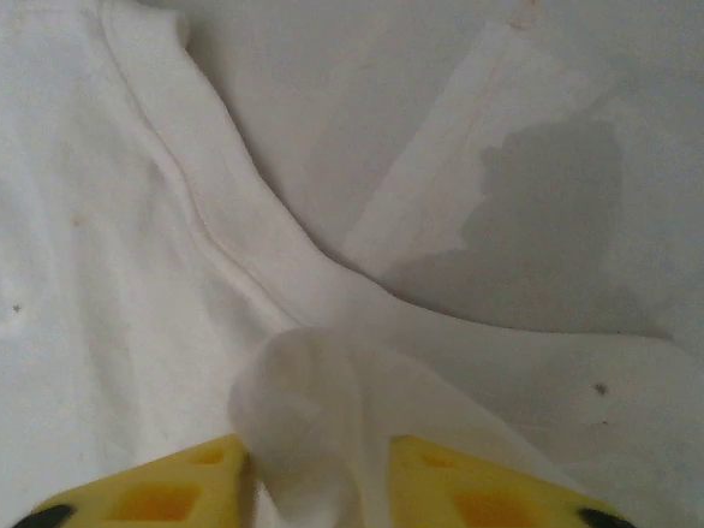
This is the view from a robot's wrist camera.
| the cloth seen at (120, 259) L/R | left |
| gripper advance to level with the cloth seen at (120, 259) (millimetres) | 79 |
